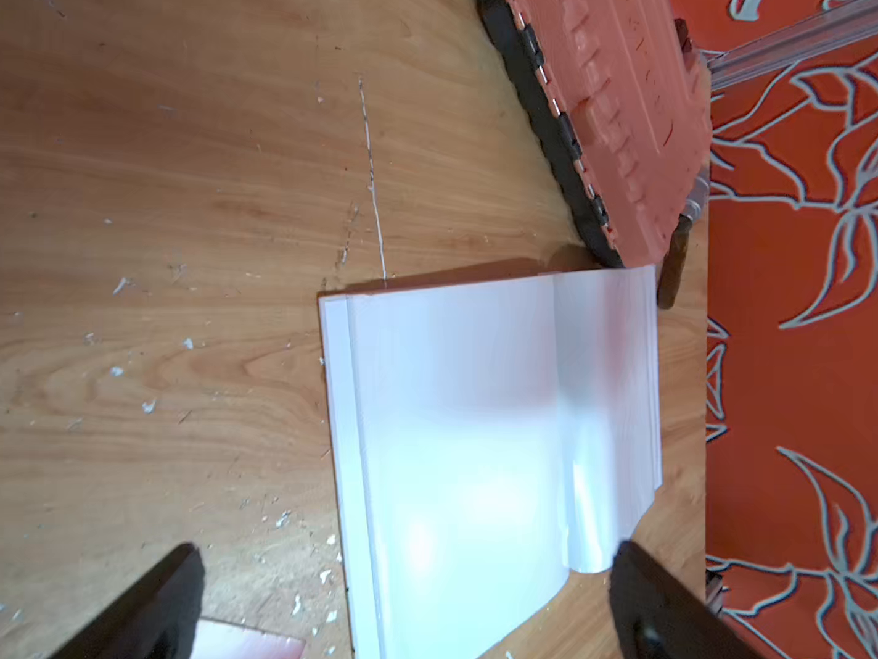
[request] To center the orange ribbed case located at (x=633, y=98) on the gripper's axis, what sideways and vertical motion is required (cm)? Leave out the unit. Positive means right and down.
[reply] (+16.7, -9.2)
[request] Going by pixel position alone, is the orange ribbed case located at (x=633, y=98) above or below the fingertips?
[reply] above
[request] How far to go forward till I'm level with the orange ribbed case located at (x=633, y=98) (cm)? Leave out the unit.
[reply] 27.8
